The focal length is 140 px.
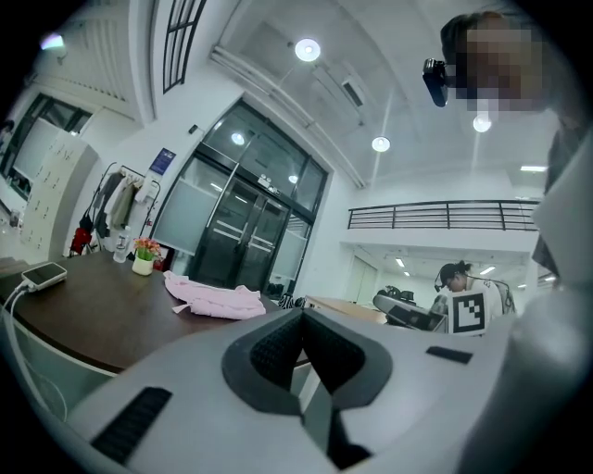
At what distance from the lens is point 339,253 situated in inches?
180.67

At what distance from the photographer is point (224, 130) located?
2.50 metres

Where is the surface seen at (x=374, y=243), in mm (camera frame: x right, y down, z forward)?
(2186, 134, 3749)

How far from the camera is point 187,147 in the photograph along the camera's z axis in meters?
1.83

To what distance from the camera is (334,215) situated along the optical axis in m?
4.37

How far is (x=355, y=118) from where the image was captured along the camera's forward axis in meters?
3.09

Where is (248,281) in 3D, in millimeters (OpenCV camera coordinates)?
(-1127, 986, 2992)

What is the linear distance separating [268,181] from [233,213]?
3.600ft

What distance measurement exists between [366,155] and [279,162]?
9.808 ft

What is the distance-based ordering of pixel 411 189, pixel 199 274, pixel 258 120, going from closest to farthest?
pixel 199 274 → pixel 258 120 → pixel 411 189

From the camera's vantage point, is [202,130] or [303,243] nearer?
[202,130]

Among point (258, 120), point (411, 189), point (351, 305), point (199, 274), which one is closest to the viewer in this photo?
point (351, 305)

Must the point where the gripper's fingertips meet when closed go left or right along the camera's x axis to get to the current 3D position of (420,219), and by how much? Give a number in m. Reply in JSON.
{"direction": "right", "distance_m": 3.301}

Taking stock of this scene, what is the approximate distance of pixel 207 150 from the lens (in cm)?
223.7

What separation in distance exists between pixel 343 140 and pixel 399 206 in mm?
2754

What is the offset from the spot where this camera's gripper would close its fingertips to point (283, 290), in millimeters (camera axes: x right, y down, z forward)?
(-434, 1360, 3554)

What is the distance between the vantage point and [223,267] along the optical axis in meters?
2.65

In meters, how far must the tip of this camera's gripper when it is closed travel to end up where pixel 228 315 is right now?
0.58

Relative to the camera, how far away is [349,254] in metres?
4.99

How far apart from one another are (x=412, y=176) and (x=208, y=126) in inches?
223.59

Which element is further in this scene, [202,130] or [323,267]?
[323,267]

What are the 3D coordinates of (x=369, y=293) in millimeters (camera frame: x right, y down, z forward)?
(3670, 2907, 6592)

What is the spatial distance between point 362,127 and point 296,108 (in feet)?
6.48

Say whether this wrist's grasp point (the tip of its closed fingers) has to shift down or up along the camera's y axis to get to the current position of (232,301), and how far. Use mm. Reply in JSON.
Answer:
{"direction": "down", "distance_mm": 307}

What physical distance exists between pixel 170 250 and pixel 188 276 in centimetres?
59.8

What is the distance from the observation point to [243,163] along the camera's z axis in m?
2.84

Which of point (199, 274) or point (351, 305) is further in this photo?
point (199, 274)
